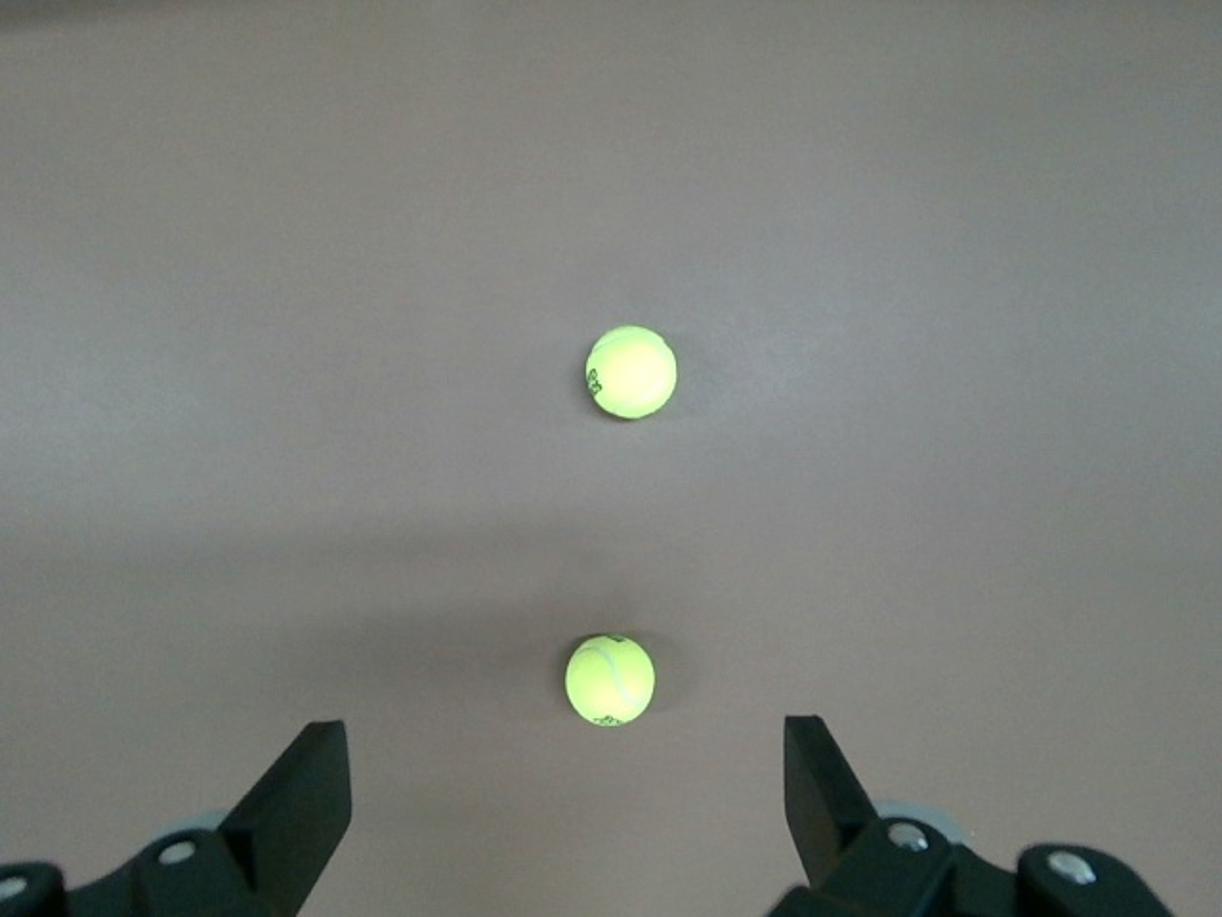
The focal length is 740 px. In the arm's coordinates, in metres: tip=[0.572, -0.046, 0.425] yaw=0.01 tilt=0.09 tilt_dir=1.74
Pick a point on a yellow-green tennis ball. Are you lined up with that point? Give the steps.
Yellow-green tennis ball: pixel (608, 679)
Spot straight below the gripper: (605, 522)
Offset right in the picture ≈ 0.001 m
Offset up in the picture ≈ -0.109 m
Picture right, in the arm's axes = (cos(yaw), sin(yaw)) = (cos(0.01), sin(0.01)) = (1.000, 0.010)
Picture up, in the arm's axes = (-sin(yaw), cos(yaw)) = (-0.010, 1.000)
Move = offset right · picture right + offset up · picture up = 0.001 · (1.000, 0.010) + (-0.109) · (-0.010, 1.000) = (0.002, -0.109) m
Target = tip + move = (0.572, -0.046) + (0.002, -0.109) = (0.574, -0.155) m
Length of the move = √(0.002² + (-0.109)²) = 0.109 m
Lined up (within 0.02 m)? 0.109 ≥ 0.02, so no
